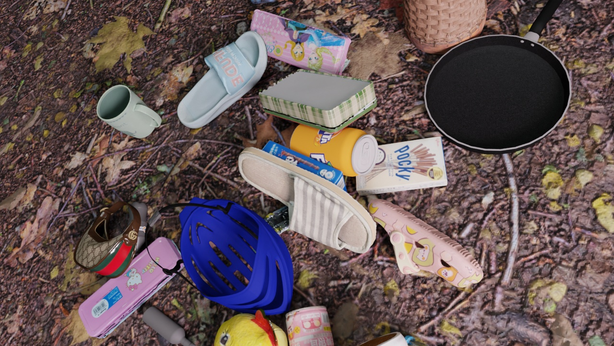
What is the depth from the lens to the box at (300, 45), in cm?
91.4
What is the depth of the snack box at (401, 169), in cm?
75.1
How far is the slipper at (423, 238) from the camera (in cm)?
66.8
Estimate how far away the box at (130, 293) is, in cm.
81.4
